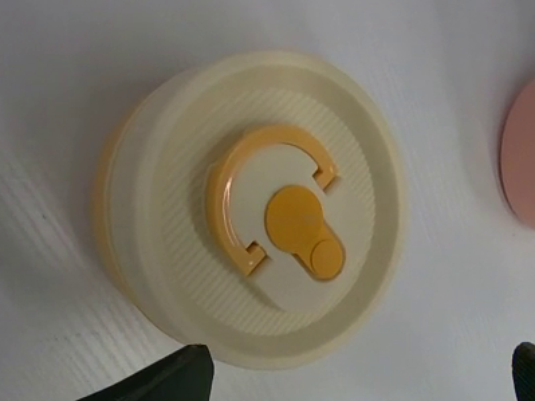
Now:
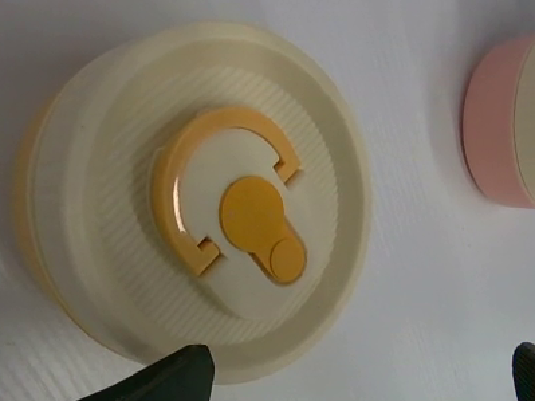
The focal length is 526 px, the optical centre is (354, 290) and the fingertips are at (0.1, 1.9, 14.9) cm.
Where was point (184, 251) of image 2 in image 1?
[234, 254]
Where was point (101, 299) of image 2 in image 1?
[164, 299]
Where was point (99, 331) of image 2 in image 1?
[164, 325]
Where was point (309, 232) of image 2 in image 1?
[346, 233]
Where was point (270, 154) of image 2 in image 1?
[310, 165]
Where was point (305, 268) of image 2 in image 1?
[343, 266]
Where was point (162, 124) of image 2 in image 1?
[215, 142]
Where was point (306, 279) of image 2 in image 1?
[345, 275]
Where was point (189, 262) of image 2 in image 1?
[239, 263]
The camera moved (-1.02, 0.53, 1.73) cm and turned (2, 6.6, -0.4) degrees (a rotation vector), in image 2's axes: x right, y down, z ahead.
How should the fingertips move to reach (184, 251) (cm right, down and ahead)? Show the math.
Same point in image 1: (234, 254)
Lens distortion: small
Without the rotation = (234, 254) rotated by (-2, -6.6, 0.4) degrees = (169, 270)
Shift in y = 270 − 251 = 19 px
Pixels from centre = 270 − 290 = -20 px
Depth = (focal length × move down − pixels from centre × move ahead) ÷ shift = (526 × 0.53 − (-20) × 1.73) ÷ 19 = (278.78 − (-34.6)) ÷ 19 = 313.38 ÷ 19 = 16.5 cm
Right of the camera = (x − centre x) × depth ÷ focal length = (184 − 354) × 16.5 ÷ 526 = -5.3 cm
Down from the camera = (y − centre y) × depth ÷ focal length = (251 − 290) × 16.5 ÷ 526 = -1.2 cm
From the fingertips = (right, down, depth) − fingertips = (-5.3, -1.2, 16.5) − (0.1, 1.9, 14.9) = (-5.4, -3.1, 1.6) cm
Would the fingertips close on that exact spot? no
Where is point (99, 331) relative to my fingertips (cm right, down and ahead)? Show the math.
Same point in image 1: (164, 325)
Lens distortion: small
Without the rotation = (164, 325) rotated by (-2, -6.6, 0.4) degrees = (91, 344)
Shift in y = 344 − 331 = 13 px
Pixels from centre = 344 − 290 = 54 px
Depth = (focal length × move down − pixels from centre × move ahead) ÷ shift = (526 × 0.53 − 54 × 1.73) ÷ 13 = (278.78 − 93.42) ÷ 13 = 185.36 ÷ 13 = 14.3 cm
Right of the camera = (x − centre x) × depth ÷ focal length = (99 − 354) × 14.3 ÷ 526 = -6.9 cm
Down from the camera = (y − centre y) × depth ÷ focal length = (331 − 290) × 14.3 ÷ 526 = 1.1 cm
From the fingertips = (right, down, depth) − fingertips = (-6.9, 1.1, 14.3) − (0.1, 1.9, 14.9) = (-7.0, -0.8, -0.6) cm
Would the fingertips close on that exact spot? no
